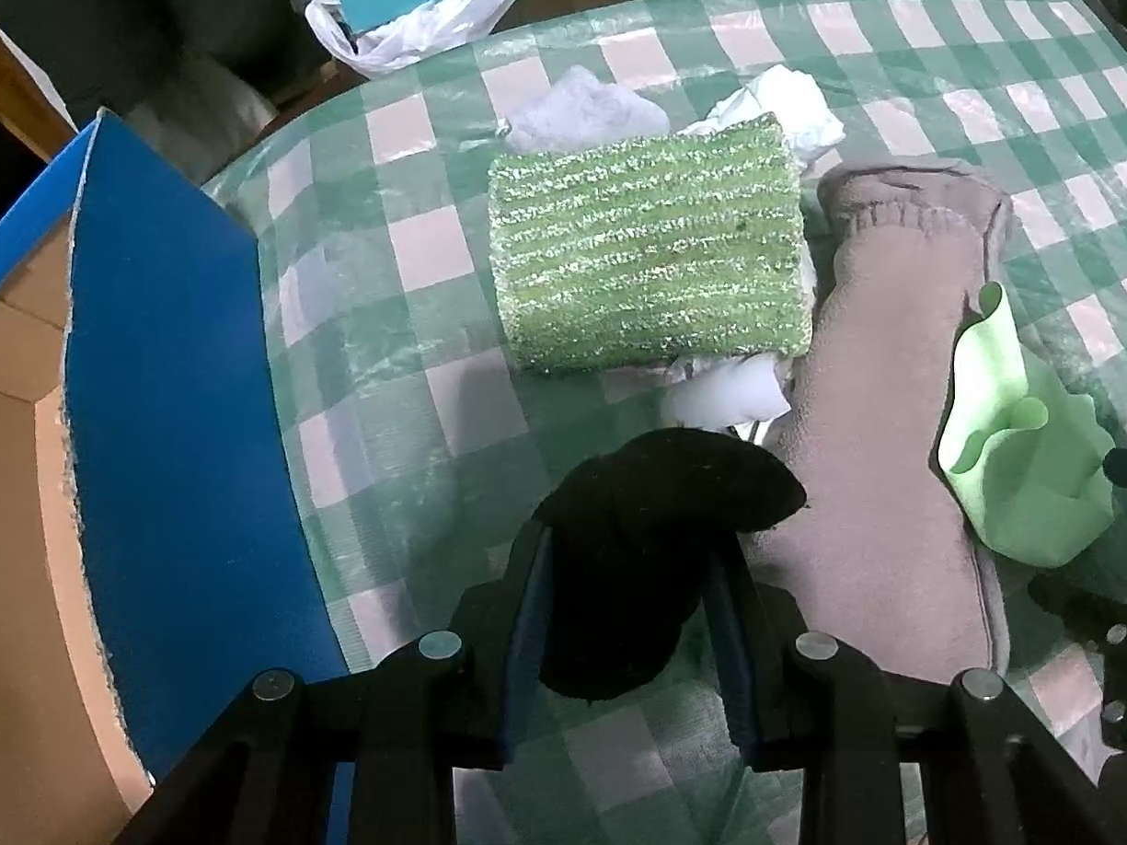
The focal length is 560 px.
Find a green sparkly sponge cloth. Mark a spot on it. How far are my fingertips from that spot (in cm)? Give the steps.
Where the fingertips would meet: at (622, 538), depth ≈ 13.1 cm
Green sparkly sponge cloth: at (644, 247), depth ≈ 17.2 cm
Ahead = object depth - fingertip depth = 17.2 - 13.1 = 4.1 cm
Right of the fingertips ≈ 0.7 cm
Down from the fingertips ≈ -8.0 cm
Straight-line distance = sqrt(ahead^2 + right^2 + down^2) = sqrt(4.1^2 + 0.7^2 + (-8.0)^2) = 9.0 cm
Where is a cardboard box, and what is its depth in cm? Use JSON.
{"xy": [158, 600], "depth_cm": 9.7}
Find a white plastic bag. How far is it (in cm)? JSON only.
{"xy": [434, 27], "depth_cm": 33.4}
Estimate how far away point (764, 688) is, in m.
0.073
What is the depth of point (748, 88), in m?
0.191
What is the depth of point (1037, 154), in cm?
24.4
